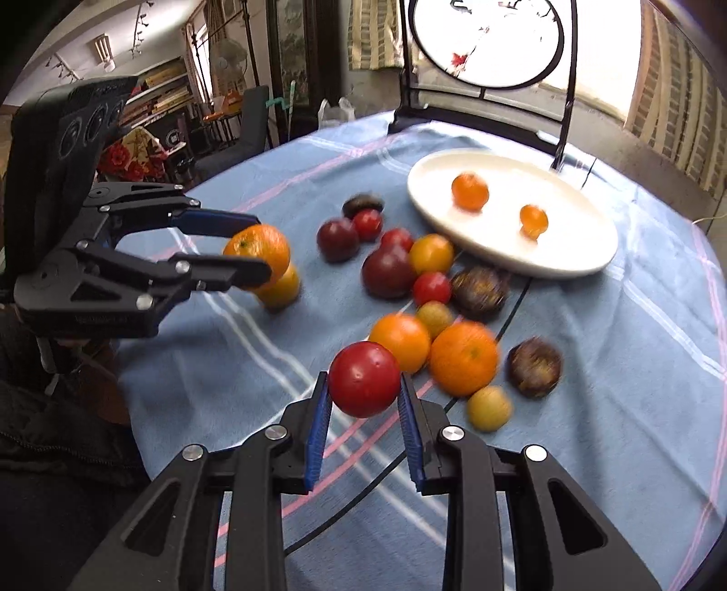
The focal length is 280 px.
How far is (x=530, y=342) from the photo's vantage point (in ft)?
0.54

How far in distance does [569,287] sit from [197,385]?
32.2 cm

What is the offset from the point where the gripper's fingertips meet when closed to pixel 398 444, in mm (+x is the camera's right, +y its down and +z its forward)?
(18, 41, 19)

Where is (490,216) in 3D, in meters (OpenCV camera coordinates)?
(0.139, -0.103, 0.276)

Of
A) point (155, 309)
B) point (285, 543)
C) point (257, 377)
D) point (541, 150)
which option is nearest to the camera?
point (155, 309)

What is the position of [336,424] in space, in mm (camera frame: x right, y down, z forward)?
(-17, 69, 159)

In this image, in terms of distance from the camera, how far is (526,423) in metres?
0.15

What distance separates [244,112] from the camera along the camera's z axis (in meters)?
1.60

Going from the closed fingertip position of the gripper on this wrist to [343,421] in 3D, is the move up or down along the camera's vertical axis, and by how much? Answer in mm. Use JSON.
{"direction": "down", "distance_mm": 31}

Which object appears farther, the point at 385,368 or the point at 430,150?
the point at 430,150

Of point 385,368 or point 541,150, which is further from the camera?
point 541,150

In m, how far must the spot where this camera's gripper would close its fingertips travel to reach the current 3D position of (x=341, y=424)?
0.05

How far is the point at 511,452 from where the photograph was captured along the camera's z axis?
0.07 meters

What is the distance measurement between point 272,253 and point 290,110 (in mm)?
1838

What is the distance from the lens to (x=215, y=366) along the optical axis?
0.18 meters

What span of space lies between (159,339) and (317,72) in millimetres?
1631

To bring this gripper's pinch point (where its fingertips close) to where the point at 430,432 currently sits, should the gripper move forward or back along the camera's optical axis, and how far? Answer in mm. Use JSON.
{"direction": "back", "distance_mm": 52}

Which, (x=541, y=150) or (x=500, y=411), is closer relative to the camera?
(x=500, y=411)

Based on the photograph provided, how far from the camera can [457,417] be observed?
156mm

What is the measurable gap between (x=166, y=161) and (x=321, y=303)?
309.1cm

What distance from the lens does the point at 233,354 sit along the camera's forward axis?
0.19 metres

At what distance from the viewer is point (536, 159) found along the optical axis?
1.350 ft

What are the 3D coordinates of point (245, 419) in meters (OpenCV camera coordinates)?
(-0.077, 0.071, 0.158)

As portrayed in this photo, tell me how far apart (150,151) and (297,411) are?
9.555ft

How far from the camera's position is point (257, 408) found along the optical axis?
163 millimetres

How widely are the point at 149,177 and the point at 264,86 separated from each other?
4.728 ft

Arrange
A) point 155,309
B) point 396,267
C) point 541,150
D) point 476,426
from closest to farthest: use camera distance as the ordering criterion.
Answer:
point 155,309 → point 476,426 → point 396,267 → point 541,150
